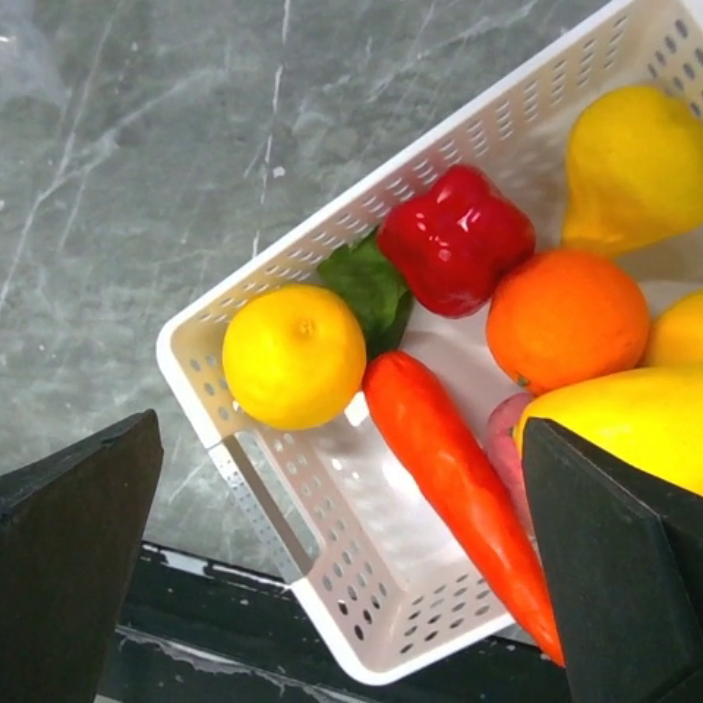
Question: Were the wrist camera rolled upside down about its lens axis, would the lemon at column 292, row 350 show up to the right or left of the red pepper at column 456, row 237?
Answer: Right.

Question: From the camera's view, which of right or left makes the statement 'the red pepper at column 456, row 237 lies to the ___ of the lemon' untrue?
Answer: Left.

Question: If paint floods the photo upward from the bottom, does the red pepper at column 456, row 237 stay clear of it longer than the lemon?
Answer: Yes.

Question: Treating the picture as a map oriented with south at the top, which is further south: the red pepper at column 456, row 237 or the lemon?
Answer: The red pepper.

